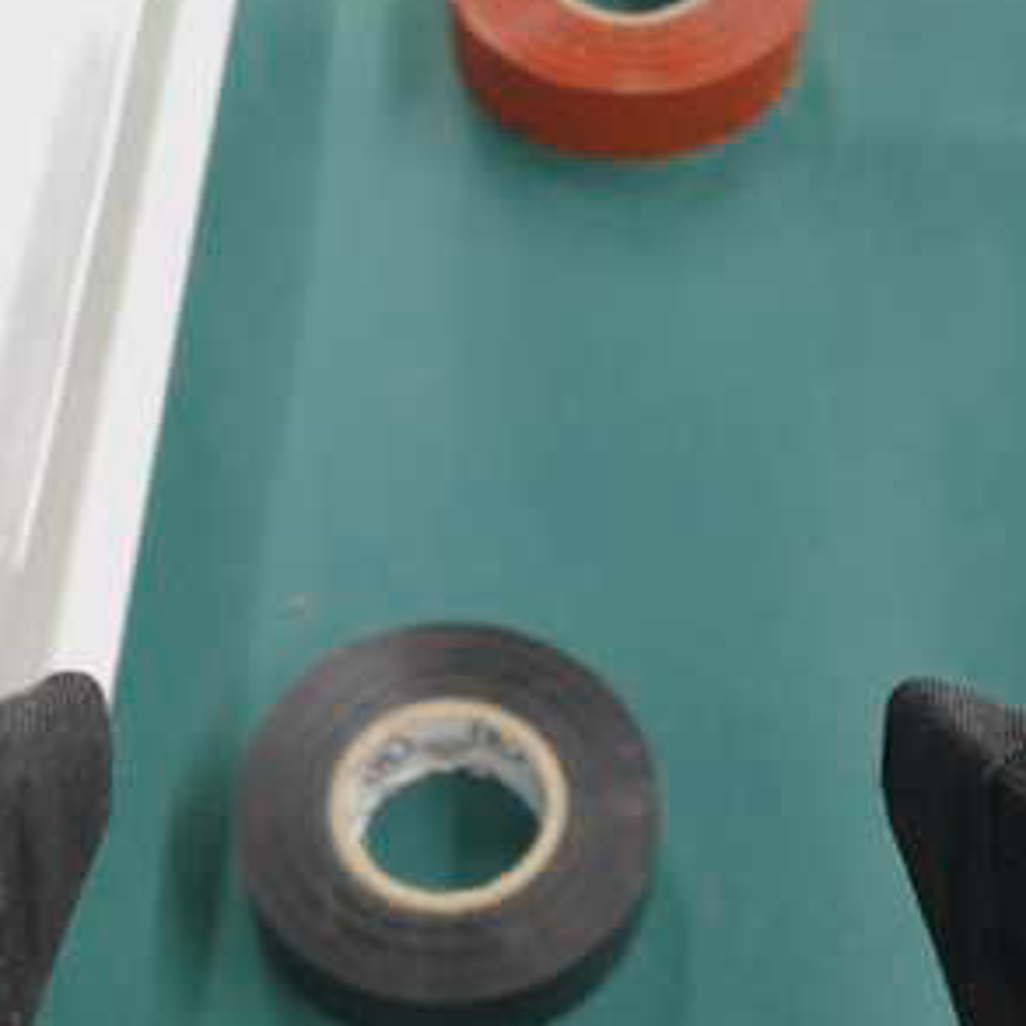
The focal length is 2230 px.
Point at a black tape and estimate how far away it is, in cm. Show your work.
Position in the image: (404, 709)
Edges: (239, 836), (656, 836)
Apparent size = 656 − 239 = 417 px
Real size ≈ 6.4 cm
Distance from the camera = focal length × real size / apparent size = 2230 × 6.4 / 417 = 34.2 cm
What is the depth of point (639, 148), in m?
0.437
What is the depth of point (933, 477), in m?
0.398
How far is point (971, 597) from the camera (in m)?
0.385
